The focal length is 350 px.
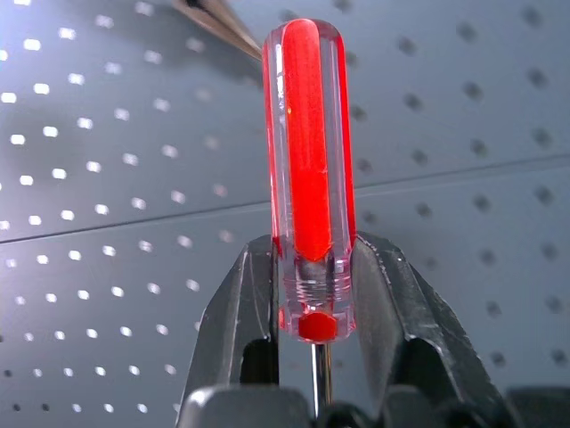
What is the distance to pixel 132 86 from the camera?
0.539 ft

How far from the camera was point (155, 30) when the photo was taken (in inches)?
6.20

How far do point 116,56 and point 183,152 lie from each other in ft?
0.181

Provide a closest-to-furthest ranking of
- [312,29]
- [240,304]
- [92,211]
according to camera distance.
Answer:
[240,304]
[312,29]
[92,211]

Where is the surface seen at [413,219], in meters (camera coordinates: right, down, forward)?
(0.057, 0.001, 0.156)

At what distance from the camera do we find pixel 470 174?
0.148 m

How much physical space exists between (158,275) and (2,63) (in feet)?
0.435

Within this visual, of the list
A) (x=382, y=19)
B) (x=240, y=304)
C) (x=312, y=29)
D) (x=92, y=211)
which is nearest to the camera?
(x=240, y=304)

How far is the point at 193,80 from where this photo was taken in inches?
6.23

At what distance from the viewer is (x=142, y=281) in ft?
0.594

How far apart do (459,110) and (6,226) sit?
23.5 cm

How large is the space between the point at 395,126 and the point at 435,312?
0.332 feet

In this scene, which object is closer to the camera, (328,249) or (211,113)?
(328,249)

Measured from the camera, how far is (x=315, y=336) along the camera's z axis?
0.326 ft

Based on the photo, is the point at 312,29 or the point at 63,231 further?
the point at 63,231

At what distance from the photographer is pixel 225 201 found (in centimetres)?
16.6

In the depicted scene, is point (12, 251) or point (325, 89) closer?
point (325, 89)

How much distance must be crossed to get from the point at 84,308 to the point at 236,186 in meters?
0.112

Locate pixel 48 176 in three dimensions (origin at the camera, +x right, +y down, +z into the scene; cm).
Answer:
(-12.3, -2.1, 18.1)

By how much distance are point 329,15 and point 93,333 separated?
7.85 inches

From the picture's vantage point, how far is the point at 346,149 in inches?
3.79

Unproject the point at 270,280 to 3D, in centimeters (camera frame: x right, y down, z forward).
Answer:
(-0.3, 1.4, 7.9)

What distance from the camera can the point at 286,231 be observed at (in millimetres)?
98
